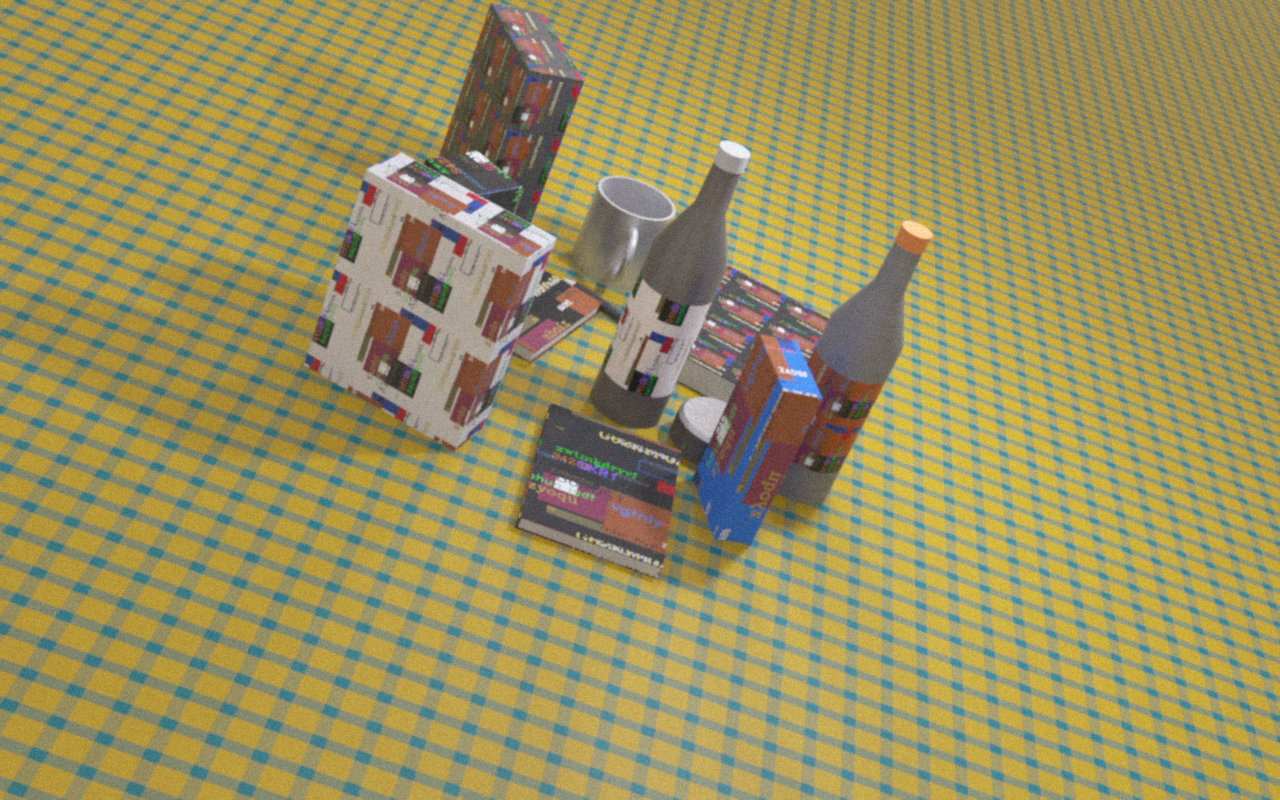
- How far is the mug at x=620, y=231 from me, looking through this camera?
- 2.09 m
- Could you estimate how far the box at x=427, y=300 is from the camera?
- 1.71 m
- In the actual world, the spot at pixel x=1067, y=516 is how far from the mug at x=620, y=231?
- 0.57 m
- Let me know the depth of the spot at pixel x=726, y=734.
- 1.58 m
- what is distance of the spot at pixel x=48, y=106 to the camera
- 2.02 m
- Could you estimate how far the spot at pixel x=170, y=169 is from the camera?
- 2.00 m
